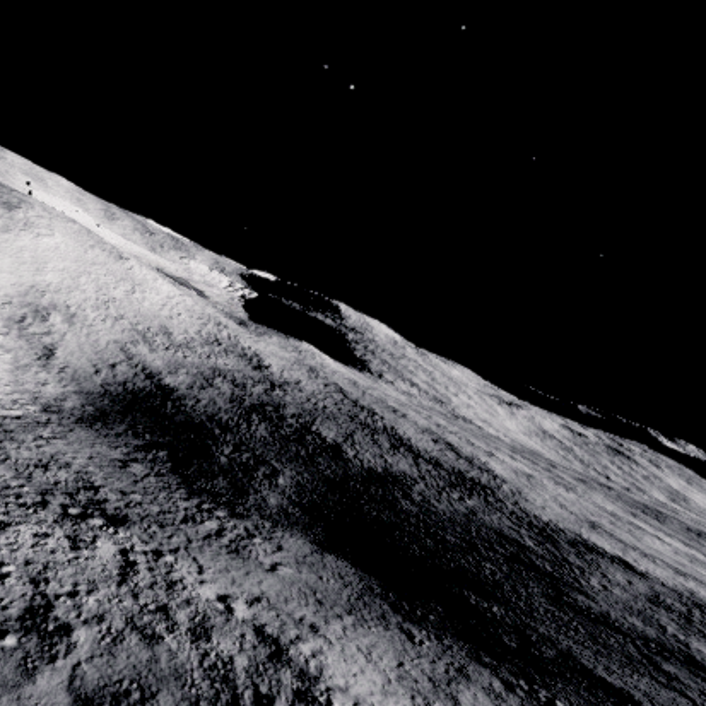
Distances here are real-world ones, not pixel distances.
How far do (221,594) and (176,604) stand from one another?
3458 mm

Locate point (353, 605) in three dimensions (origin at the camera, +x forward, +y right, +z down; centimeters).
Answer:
(2865, -13, 1360)

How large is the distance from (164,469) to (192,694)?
3196 cm

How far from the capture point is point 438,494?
2571 inches

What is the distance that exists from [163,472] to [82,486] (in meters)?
11.3

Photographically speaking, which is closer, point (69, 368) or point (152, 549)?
point (152, 549)

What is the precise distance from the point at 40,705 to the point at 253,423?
58.3m

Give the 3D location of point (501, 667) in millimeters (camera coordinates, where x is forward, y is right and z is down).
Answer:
(27030, 7097, 15494)

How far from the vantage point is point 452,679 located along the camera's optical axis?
23.5 meters

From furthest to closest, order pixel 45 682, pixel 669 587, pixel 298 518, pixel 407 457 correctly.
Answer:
pixel 407 457, pixel 669 587, pixel 298 518, pixel 45 682

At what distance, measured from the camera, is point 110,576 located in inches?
779

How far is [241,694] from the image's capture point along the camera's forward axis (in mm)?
15329

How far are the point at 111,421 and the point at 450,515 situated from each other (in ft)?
119

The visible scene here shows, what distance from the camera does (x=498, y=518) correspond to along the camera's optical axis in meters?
63.7

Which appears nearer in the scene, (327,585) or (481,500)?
(327,585)

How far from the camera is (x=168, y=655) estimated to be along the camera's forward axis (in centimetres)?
1571

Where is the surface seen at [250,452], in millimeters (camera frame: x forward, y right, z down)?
(57690, -11326, 10956)

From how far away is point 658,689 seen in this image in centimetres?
3101

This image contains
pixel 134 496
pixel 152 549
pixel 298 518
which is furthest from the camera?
pixel 298 518

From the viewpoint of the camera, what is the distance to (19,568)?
17010 millimetres

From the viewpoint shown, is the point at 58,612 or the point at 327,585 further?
the point at 327,585

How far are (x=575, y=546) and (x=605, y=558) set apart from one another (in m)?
3.41

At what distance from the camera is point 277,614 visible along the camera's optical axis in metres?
23.3
